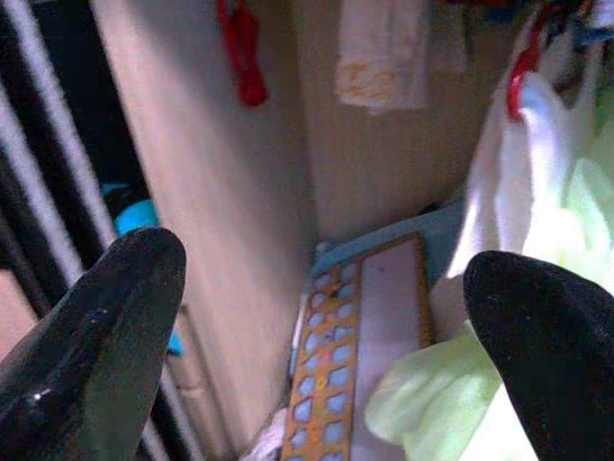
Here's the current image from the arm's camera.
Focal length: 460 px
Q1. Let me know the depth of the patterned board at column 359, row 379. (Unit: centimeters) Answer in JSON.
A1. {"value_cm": 57.7}

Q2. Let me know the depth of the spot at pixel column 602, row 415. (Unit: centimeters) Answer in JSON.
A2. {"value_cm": 6.1}

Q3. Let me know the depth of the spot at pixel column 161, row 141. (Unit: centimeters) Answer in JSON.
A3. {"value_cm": 39.2}

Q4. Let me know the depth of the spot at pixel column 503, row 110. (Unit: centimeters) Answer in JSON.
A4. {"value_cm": 26.5}

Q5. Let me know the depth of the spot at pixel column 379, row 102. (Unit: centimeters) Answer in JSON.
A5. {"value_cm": 43.9}

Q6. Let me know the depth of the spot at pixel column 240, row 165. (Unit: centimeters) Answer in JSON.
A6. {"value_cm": 51.0}

